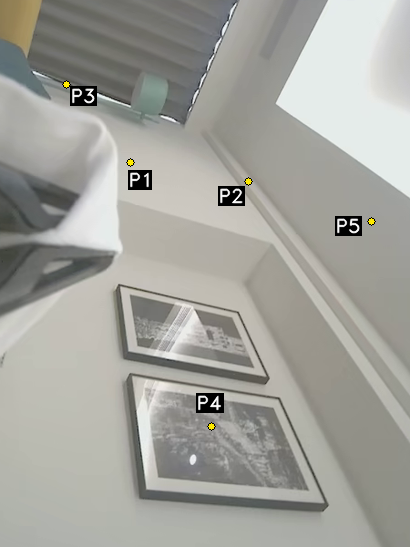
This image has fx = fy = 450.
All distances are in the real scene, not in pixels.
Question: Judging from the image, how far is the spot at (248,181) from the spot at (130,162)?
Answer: Roughly 0.89 meters in a straight line.

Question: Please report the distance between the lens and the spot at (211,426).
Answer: Maybe 1.53 meters.

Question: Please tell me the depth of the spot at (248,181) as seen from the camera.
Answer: Maybe 3.04 meters.

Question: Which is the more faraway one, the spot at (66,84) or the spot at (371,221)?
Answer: The spot at (66,84) is the more distant one.

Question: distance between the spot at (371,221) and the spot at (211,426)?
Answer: Approximately 1.23 meters.

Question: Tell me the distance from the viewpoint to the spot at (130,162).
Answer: It's about 2.52 meters away.

